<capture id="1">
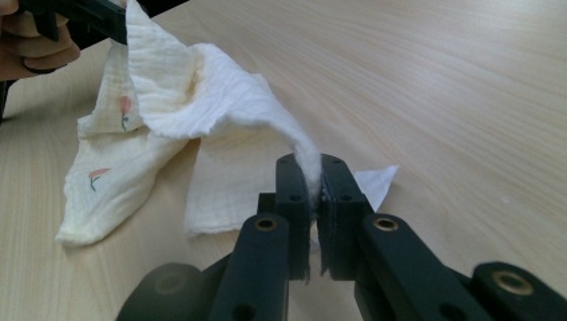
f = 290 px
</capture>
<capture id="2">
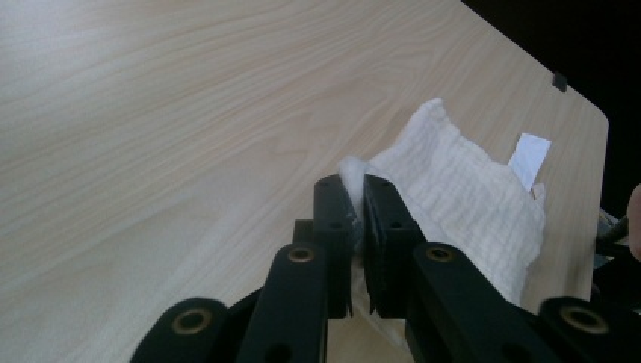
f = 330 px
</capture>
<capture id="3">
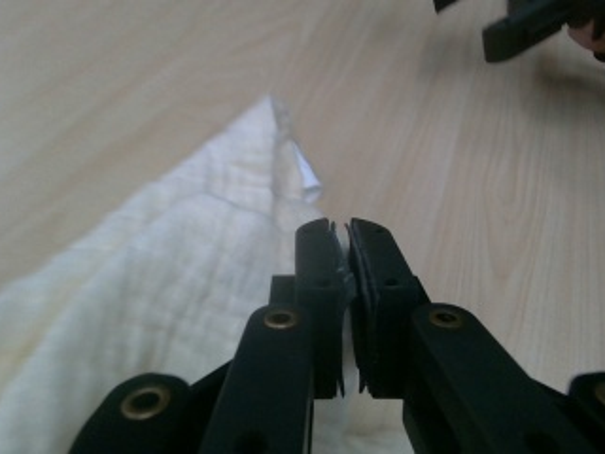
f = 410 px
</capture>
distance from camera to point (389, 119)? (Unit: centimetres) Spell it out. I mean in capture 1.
twenty centimetres

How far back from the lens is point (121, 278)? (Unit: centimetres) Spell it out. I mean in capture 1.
sixteen centimetres

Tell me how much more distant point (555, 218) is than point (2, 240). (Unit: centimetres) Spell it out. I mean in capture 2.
fifteen centimetres

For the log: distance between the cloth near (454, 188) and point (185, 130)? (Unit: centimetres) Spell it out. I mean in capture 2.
twenty centimetres

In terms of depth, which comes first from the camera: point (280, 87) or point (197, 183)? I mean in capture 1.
point (197, 183)

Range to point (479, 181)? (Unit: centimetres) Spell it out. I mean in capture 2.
twenty-seven centimetres

